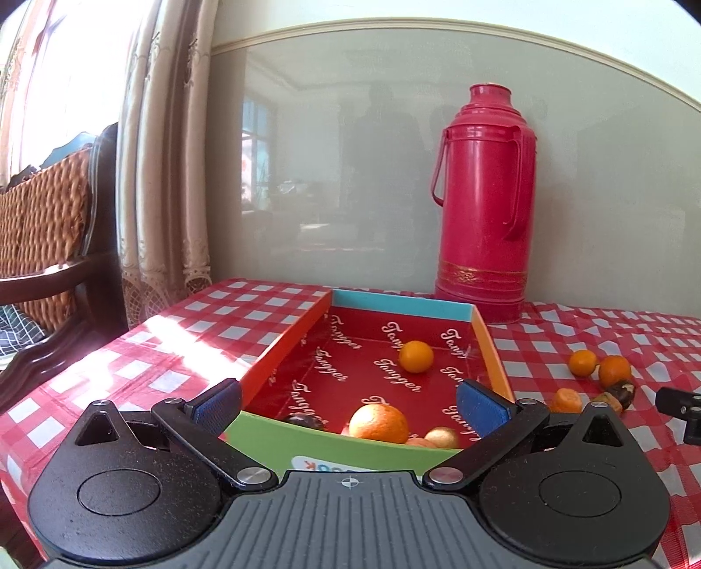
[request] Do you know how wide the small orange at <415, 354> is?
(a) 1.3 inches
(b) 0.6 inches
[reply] (a) 1.3 inches
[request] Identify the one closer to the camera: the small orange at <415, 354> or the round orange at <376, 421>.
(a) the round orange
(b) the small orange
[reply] (a) the round orange
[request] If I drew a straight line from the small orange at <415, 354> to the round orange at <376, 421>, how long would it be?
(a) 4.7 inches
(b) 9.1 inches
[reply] (a) 4.7 inches
